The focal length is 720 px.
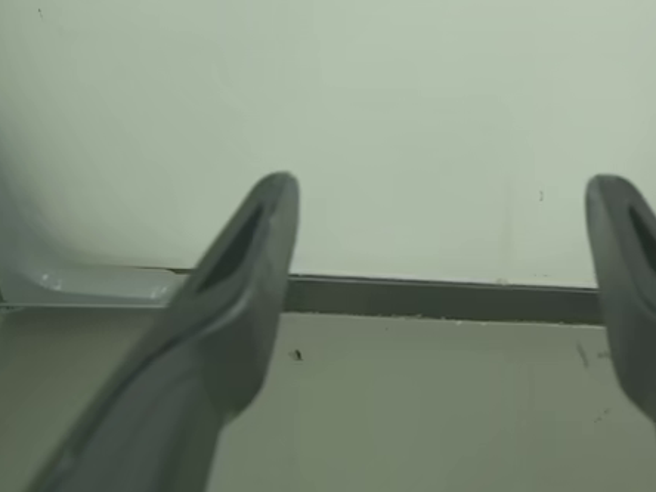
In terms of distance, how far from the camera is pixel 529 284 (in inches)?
29.18

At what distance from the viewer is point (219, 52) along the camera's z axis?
0.618 meters

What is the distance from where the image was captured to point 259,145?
2.199 ft

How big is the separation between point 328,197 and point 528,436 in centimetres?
29.2

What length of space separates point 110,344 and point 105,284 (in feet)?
0.228

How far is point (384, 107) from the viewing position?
24.81 inches

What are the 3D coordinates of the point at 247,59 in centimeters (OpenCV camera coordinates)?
(-6.7, -15.9, 61.8)

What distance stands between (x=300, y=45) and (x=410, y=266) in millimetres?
260

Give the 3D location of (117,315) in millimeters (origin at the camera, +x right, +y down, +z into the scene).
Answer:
(-212, 69, 793)

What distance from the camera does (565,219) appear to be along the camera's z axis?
26.84 inches

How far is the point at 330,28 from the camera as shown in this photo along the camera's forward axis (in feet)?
1.938

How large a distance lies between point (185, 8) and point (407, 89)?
0.195 metres

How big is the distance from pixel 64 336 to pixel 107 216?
0.132 metres

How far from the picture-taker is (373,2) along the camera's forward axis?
572mm

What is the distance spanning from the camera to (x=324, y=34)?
595 millimetres

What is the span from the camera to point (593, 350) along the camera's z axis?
2.398ft

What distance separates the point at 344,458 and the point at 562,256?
0.287 meters

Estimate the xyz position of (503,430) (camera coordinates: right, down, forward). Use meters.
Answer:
(0.164, 0.172, 0.671)
